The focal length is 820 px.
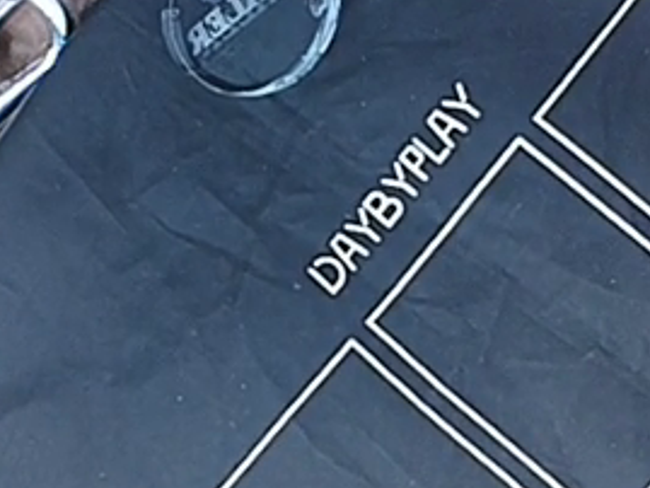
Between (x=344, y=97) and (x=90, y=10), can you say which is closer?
(x=344, y=97)

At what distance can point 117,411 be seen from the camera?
0.269m

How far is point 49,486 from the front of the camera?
0.277 metres

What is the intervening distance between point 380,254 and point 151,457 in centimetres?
10.4

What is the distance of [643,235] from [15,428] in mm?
222

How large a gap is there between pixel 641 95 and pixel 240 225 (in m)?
0.127

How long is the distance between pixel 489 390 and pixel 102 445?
5.22 inches

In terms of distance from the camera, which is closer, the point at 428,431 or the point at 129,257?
the point at 428,431

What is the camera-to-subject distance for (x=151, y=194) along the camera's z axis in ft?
0.871

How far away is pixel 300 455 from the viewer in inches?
9.78

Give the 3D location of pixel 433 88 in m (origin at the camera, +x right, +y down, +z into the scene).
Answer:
(0.032, -0.045, 0.235)

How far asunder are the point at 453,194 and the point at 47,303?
0.146 meters

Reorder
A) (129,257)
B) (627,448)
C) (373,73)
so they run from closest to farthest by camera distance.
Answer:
1. (627,448)
2. (373,73)
3. (129,257)

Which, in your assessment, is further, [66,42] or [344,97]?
[66,42]

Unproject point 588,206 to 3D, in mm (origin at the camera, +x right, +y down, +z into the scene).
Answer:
(73, -10, 220)

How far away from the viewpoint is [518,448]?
226 mm

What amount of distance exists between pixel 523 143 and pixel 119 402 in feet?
0.511

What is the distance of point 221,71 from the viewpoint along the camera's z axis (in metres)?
0.256

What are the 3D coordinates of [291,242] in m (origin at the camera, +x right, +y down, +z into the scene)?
(-0.010, 0.000, 0.250)

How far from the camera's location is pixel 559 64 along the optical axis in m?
0.221

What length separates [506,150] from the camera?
228 millimetres

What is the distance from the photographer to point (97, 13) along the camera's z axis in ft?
0.889

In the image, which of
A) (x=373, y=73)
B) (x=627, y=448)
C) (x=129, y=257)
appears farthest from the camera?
(x=129, y=257)
